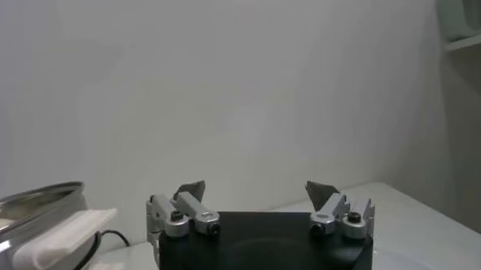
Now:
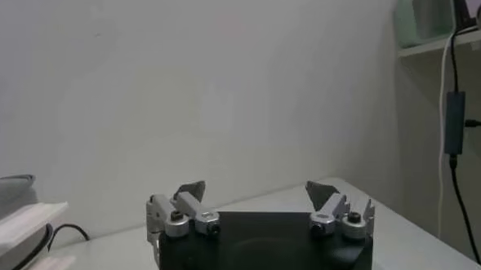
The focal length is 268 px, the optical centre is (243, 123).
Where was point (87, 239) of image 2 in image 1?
[128, 245]
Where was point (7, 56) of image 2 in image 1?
[56, 71]
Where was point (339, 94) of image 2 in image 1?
[380, 94]
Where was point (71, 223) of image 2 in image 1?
[113, 229]
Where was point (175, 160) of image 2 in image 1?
[211, 166]
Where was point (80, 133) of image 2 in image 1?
[120, 141]
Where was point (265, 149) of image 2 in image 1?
[303, 154]
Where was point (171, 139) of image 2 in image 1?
[207, 145]
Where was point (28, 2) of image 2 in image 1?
[73, 19]
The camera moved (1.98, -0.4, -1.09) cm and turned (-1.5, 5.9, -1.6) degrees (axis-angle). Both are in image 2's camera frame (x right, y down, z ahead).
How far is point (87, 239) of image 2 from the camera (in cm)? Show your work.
In image 1: (128, 245)
Lens distortion: small
With the camera's turn undone = (128, 245) rotated by (1.5, -5.9, 1.6) degrees = (92, 239)
Parallax in x = 92 - 87 = 5 px, too small to triangulate
Depth by eye ≈ 64.0 cm
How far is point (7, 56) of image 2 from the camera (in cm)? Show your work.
In image 1: (56, 71)
Lens distortion: small
With the camera's turn undone = (56, 71) rotated by (1.5, -5.9, 1.6) degrees = (12, 53)
Parallax in x = 12 - 7 = 5 px, too small to triangulate
Depth by eye ≈ 58.8 cm
